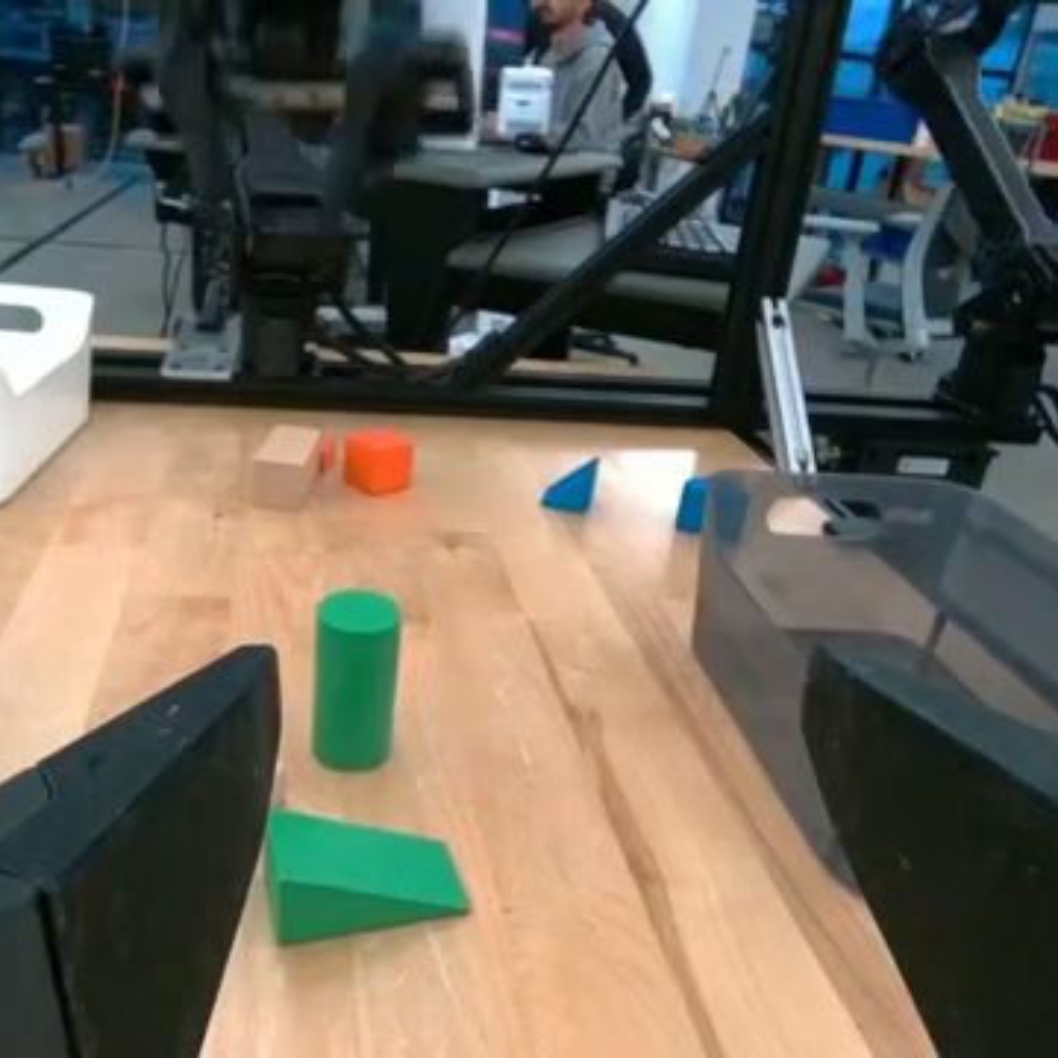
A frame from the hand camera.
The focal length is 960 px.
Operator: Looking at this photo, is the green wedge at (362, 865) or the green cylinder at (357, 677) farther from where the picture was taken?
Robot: green cylinder
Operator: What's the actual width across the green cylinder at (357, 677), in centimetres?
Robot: 2.9
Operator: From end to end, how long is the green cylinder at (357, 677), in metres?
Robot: 0.065
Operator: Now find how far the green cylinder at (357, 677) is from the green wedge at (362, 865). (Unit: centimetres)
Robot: 6.6
